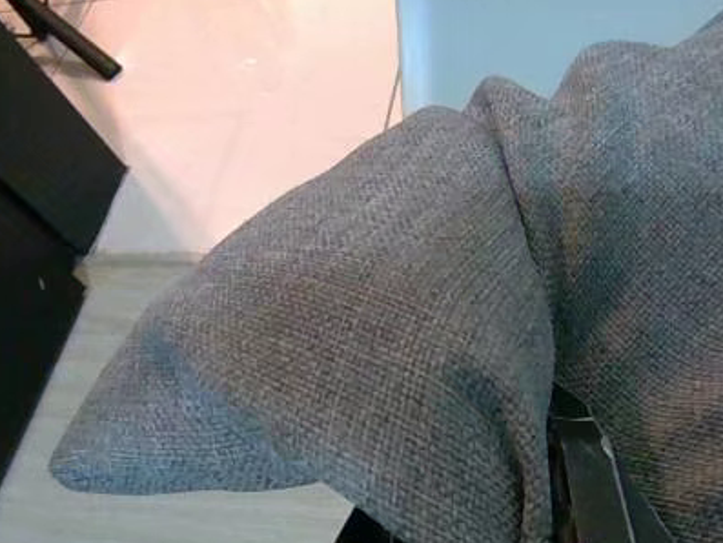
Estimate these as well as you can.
I'd like the distance from the camera to the pillow near column 703, row 261. Answer in millimetres. Not visible? Then just say "unknown".
Answer: Approximately 100 mm.
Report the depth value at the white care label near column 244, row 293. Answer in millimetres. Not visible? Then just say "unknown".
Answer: unknown
